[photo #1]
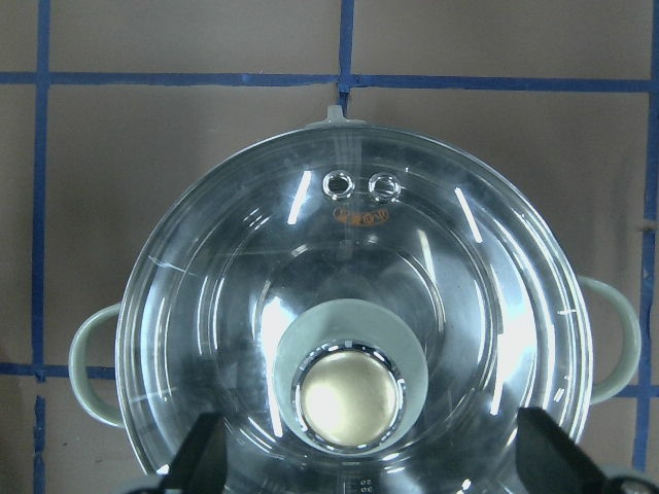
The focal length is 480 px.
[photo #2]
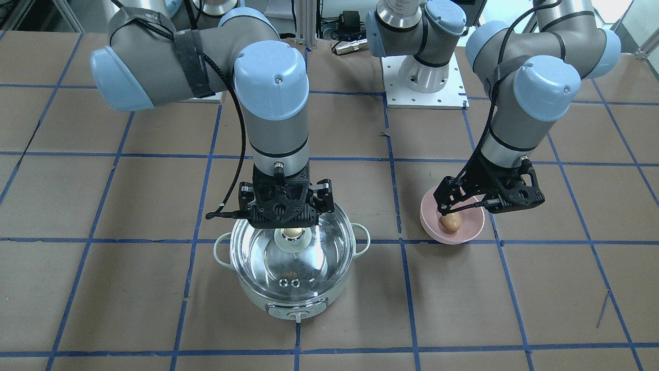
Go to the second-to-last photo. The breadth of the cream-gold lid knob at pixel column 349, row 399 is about 37 mm.
